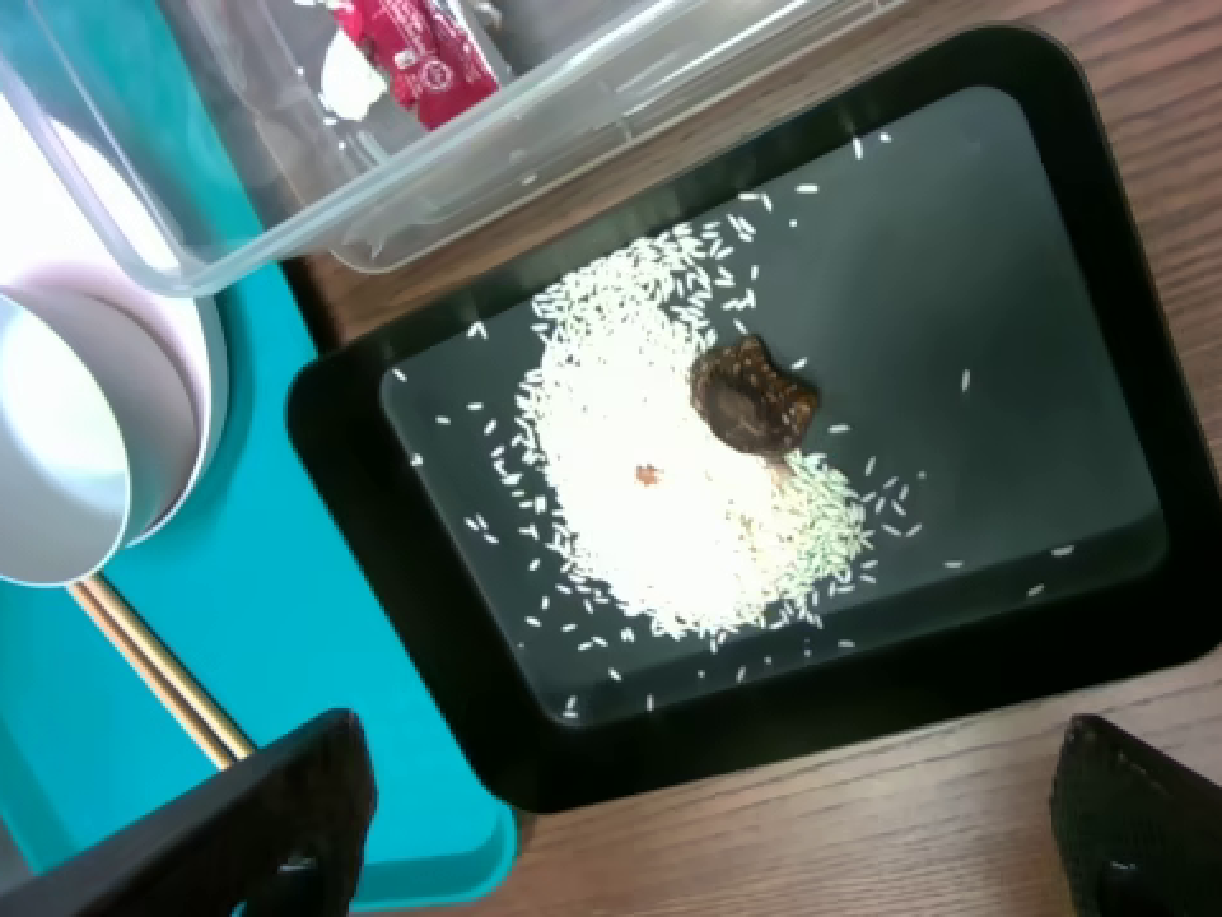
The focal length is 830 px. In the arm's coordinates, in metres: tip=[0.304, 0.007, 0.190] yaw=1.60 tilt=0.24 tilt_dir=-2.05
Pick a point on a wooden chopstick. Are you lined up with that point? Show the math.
Wooden chopstick: pixel (118, 622)
Going straight down, the gripper lands at: (834, 384)
Offset right in the image ≈ -0.326 m
Offset up in the image ≈ -0.130 m
Image right, in the arm's axes = (cos(yaw), sin(yaw)) = (cos(1.60), sin(1.60)) = (-0.029, 1.000)
Image up, in the arm's axes = (-sin(yaw), cos(yaw)) = (-1.000, -0.029)
Move = offset right × image right + offset up × image up = -0.326 × (-0.029, 1.000) + (-0.130) × (-1.000, -0.029) = (0.139, -0.322) m
Target = tip + move = (0.304, 0.007) + (0.139, -0.322) = (0.443, -0.315) m
Length of the move = √(0.139² + (-0.322)²) = 0.351 m
Lined up (within 0.02 m)? 0.351 ≥ 0.02, so no
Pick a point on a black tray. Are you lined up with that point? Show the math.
Black tray: pixel (955, 266)
Going straight down, the gripper lands at: (834, 384)
Offset right in the image ≈ 0.035 m
Offset up in the image ≈ 0.040 m
Image right, in the arm's axes = (cos(yaw), sin(yaw)) = (cos(1.60), sin(1.60)) = (-0.029, 1.000)
Image up, in the arm's axes = (-sin(yaw), cos(yaw)) = (-1.000, -0.029)
Move = offset right × image right + offset up × image up = 0.035 × (-0.029, 1.000) + 0.040 × (-1.000, -0.029) = (-0.041, 0.034) m
Target = tip + move = (0.304, 0.007) + (-0.041, 0.034) = (0.263, 0.041) m
Length of the move = √((-0.041)² + 0.034²) = 0.053 m
Lined up (within 0.02 m)? 0.053 ≥ 0.02, so no
